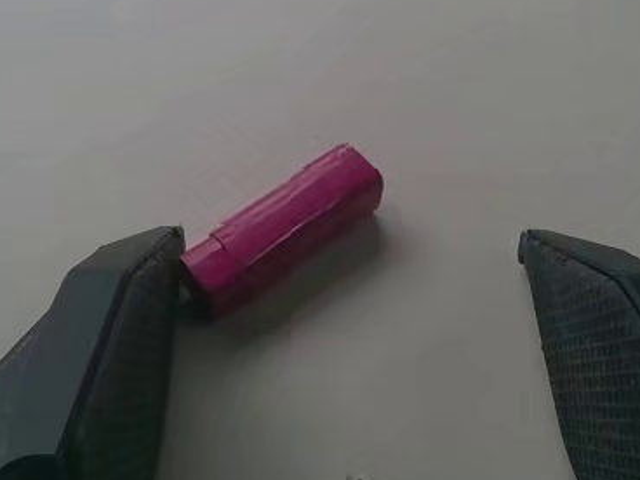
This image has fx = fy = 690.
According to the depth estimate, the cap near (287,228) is 9.7 centimetres from the camera.
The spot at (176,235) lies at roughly 10.2 centimetres from the camera.
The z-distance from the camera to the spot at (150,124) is 11.7 centimetres.
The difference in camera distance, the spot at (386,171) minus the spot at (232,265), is 2.0 centimetres.
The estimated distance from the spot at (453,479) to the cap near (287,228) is 4.0 centimetres.
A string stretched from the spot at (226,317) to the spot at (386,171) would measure 3.6 centimetres.
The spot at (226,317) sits 10.1 centimetres from the camera.
